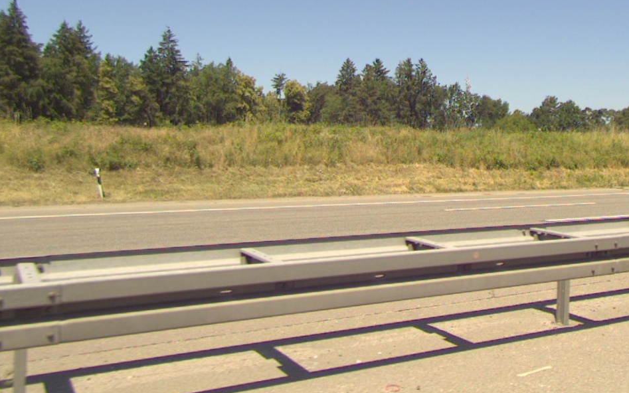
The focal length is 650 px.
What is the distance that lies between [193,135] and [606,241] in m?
22.2

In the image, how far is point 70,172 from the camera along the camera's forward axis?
785cm

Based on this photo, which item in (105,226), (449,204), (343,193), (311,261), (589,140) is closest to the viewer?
(311,261)

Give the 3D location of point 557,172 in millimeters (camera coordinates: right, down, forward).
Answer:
(12131, -1144, 31690)

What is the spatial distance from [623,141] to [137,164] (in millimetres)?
34966

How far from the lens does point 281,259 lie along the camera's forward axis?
385 cm

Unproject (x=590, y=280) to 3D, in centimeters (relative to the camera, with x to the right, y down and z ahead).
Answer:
(292, 86, 677)

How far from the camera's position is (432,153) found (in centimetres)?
2979

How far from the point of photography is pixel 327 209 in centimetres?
1618

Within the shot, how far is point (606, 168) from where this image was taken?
33509mm

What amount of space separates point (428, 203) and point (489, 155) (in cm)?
1415

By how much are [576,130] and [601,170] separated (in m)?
4.30

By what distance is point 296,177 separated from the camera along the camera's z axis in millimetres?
25472

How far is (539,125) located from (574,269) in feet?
113

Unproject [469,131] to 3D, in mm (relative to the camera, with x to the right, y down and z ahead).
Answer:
(8090, -3256, 33167)

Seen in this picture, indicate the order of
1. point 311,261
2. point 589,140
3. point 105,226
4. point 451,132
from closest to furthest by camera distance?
point 311,261, point 105,226, point 451,132, point 589,140

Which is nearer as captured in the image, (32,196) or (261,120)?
(32,196)

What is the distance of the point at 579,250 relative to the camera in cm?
497

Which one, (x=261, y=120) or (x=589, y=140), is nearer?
(x=261, y=120)

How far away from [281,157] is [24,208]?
19.0 meters

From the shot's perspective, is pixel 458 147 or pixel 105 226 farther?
pixel 458 147

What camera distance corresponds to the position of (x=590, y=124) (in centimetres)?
3683

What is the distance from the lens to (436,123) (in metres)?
33.3
